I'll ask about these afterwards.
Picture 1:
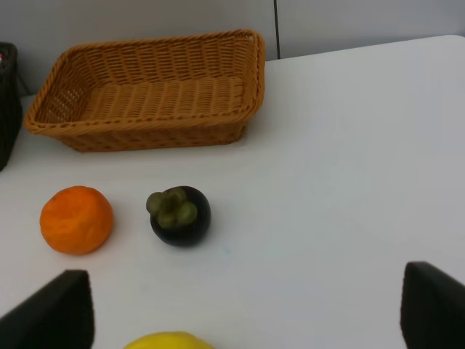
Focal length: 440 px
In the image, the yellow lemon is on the left.
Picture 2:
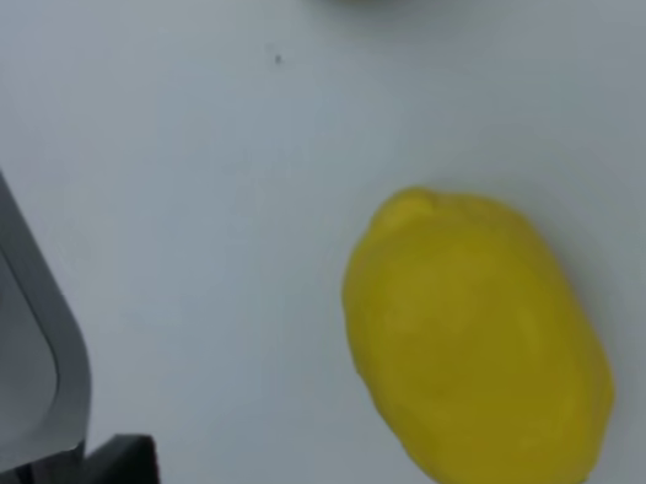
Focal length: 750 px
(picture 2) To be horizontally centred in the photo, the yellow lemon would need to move left.
